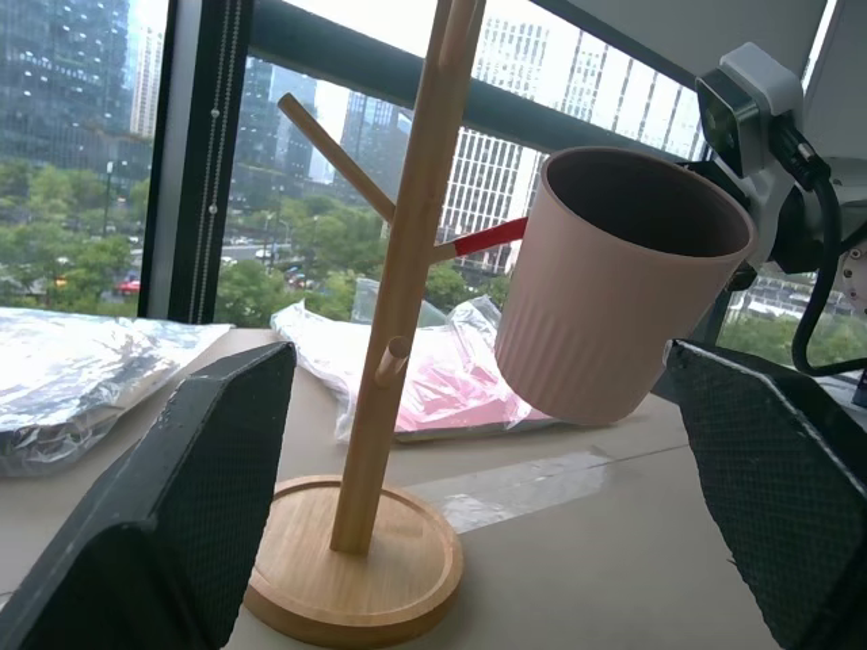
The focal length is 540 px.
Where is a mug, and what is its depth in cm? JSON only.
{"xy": [583, 317], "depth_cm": 21.0}
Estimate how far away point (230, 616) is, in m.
0.070
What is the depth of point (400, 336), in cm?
24.6
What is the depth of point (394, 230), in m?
0.233
